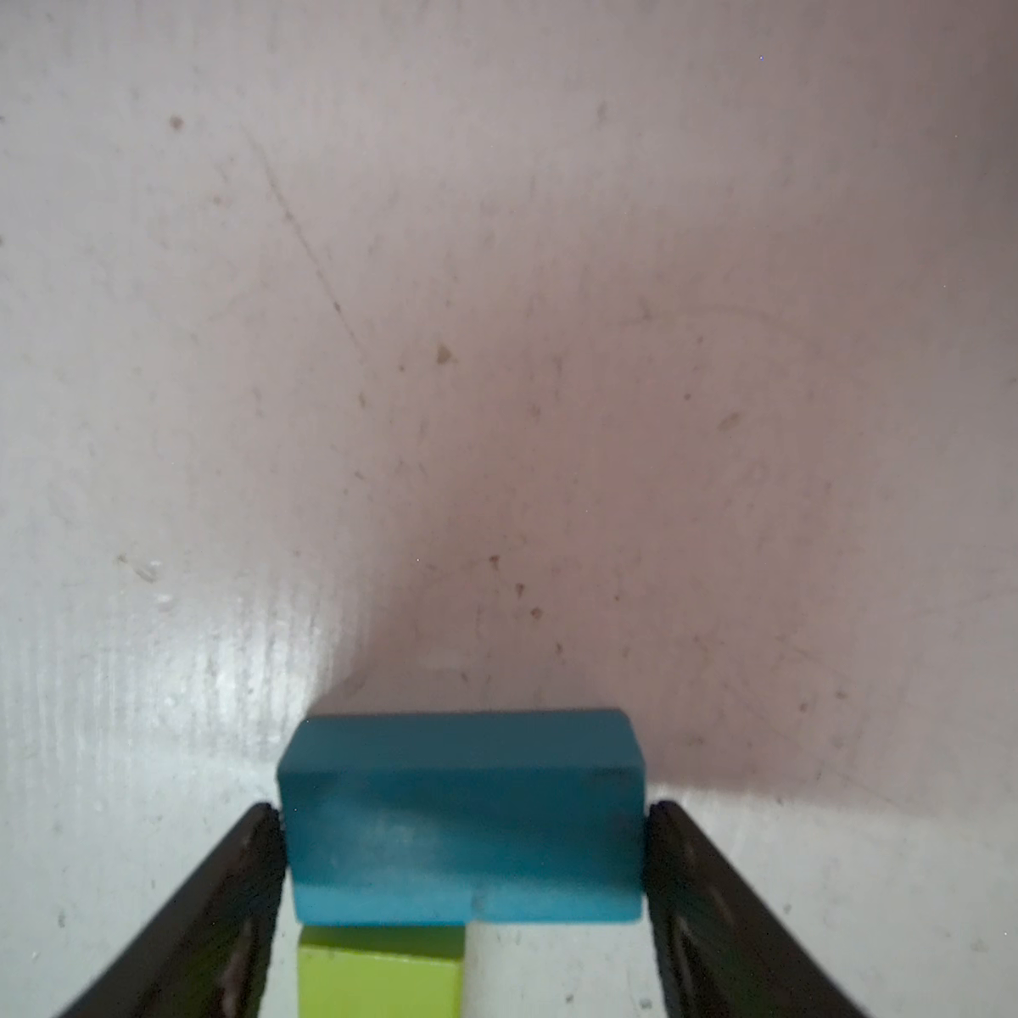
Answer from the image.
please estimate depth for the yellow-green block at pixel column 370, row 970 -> Roughly 3.9 inches.
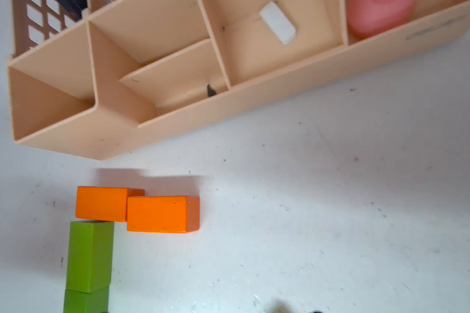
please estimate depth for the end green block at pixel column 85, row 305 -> Roughly 9.5 inches.
